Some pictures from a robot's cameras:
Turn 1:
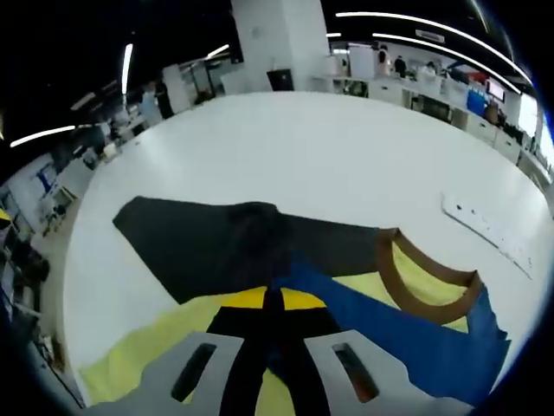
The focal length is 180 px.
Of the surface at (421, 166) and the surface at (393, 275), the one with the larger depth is the surface at (421, 166).
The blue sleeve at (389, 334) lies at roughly 95 millimetres from the camera.
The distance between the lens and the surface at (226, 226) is 215 millimetres.
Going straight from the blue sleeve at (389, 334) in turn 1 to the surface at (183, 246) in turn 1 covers 232 millimetres.
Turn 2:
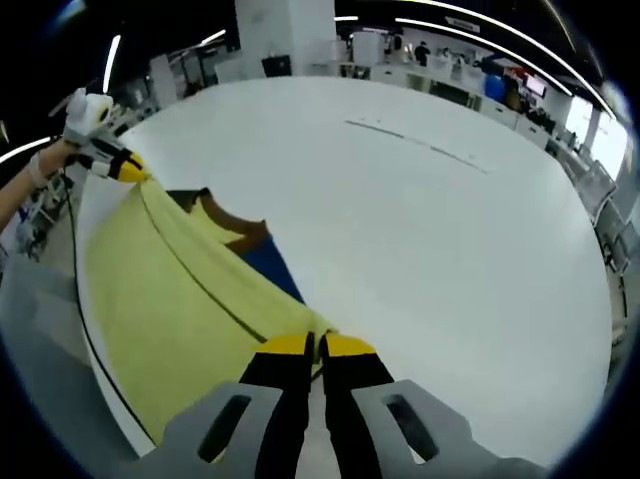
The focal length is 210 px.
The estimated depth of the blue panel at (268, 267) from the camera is 172 millimetres.
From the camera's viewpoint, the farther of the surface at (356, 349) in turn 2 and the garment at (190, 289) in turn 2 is the garment at (190, 289) in turn 2.
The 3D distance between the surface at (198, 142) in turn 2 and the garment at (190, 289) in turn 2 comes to 387 millimetres.
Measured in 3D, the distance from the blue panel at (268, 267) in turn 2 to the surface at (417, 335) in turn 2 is 130 millimetres.
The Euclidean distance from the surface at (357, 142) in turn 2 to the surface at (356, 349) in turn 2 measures 311 millimetres.
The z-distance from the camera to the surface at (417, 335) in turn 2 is 132 millimetres.
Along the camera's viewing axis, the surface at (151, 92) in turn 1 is 3596 millimetres out.
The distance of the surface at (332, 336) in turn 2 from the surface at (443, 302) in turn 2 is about 105 millimetres.
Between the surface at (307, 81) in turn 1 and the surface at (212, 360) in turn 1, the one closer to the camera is the surface at (212, 360) in turn 1.
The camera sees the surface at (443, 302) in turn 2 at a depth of 145 millimetres.
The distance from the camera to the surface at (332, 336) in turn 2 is 101 millimetres.
